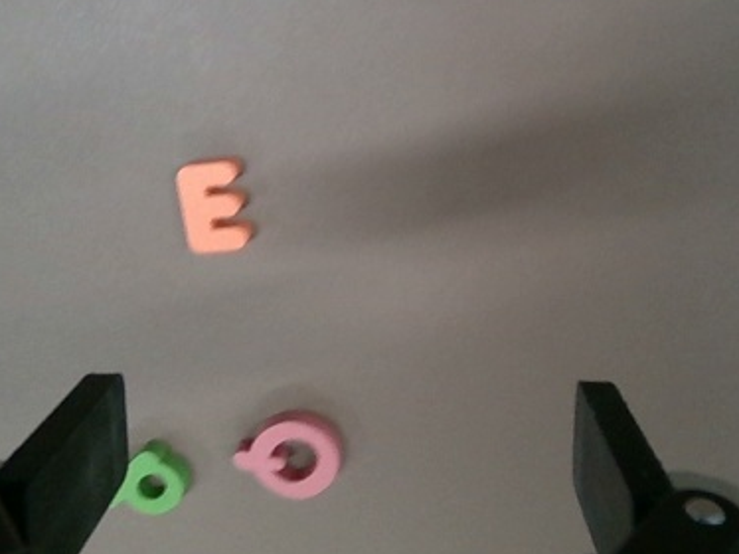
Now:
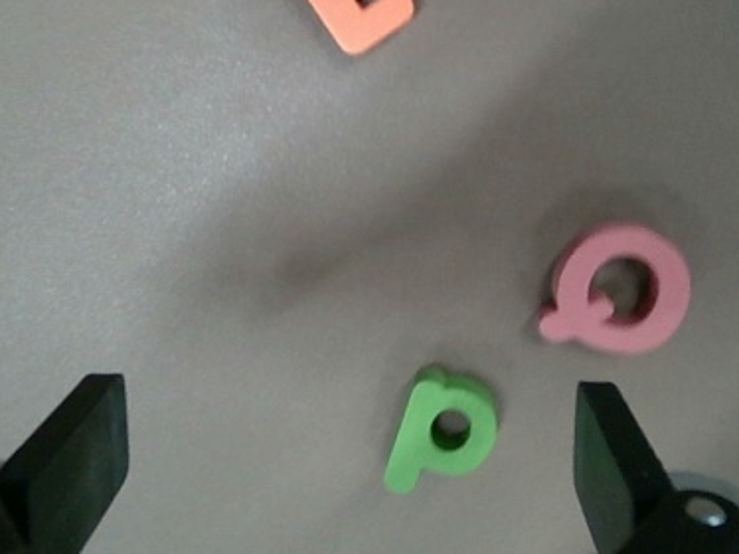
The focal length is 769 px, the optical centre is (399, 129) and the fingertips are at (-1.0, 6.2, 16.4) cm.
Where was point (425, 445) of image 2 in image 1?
[132, 490]
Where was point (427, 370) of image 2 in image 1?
[156, 444]
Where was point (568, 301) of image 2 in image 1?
[258, 449]
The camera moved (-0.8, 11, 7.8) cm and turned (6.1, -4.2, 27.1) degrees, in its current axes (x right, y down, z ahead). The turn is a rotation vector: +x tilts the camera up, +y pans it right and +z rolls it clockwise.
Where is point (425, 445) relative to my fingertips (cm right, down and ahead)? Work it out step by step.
Same point in image 1: (132, 490)
Lens distortion: small
Without the rotation = (132, 490) rotated by (-6.1, 4.2, -27.1) degrees = (398, 662)
Shift in y = 662 - 445 = 217 px
Pixels from centre = 662 - 129 = 533 px
Depth = (focal length * move down - pixels from centre * move ahead) / shift = (769 * 11 - 533 * 7.8) / 217 = (8459 - 4157.4) / 217 = 4301.6 / 217 = 19.8 cm
Right of the camera = (x - centre x) * depth / focal length = (425 - 399) * 19.8 / 769 = 0.7 cm
Down from the camera = (y - centre y) * depth / focal length = (445 - 129) * 19.8 / 769 = 8.1 cm
From the fingertips = (right, down, depth) - fingertips = (0.7, 8.1, 19.8) - (-1.0, 6.2, 16.4) = (1.7, 1.9, 3.4) cm
Between the fingers? no
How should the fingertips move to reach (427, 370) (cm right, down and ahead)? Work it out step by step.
Same point in image 1: (156, 444)
Lens distortion: small
Without the rotation = (156, 444) rotated by (-6.1, 4.2, -27.1) degrees = (398, 605)
Shift in y = 605 - 370 = 235 px
Pixels from centre = 605 - 129 = 476 px
Depth = (focal length * move down - pixels from centre * move ahead) / shift = (769 * 11 - 476 * 7.8) / 235 = (8459 - 3712.8) / 235 = 4746.2 / 235 = 20.2 cm
Right of the camera = (x - centre x) * depth / focal length = (427 - 399) * 20.2 / 769 = 0.7 cm
Down from the camera = (y - centre y) * depth / focal length = (370 - 129) * 20.2 / 769 = 6.3 cm
From the fingertips = (right, down, depth) - fingertips = (0.7, 6.3, 20.2) - (-1.0, 6.2, 16.4) = (1.7, 0.1, 3.8) cm
Between the fingers? no
